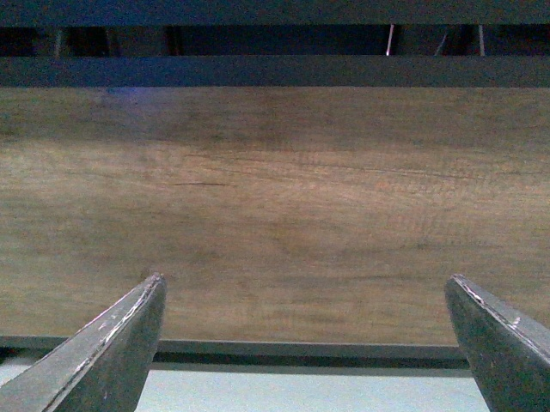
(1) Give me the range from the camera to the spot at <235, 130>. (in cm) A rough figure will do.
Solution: The spot at <235, 130> sits about 35 cm away.
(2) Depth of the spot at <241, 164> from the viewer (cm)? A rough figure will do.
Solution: About 37 cm.
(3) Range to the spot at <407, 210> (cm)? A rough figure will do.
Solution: Depth: 39 cm.
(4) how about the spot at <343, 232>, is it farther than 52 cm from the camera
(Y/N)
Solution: N.
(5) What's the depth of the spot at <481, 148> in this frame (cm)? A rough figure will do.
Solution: The spot at <481, 148> sits about 35 cm away.
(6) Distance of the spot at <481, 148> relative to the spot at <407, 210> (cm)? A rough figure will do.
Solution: Around 10 cm, point to point.
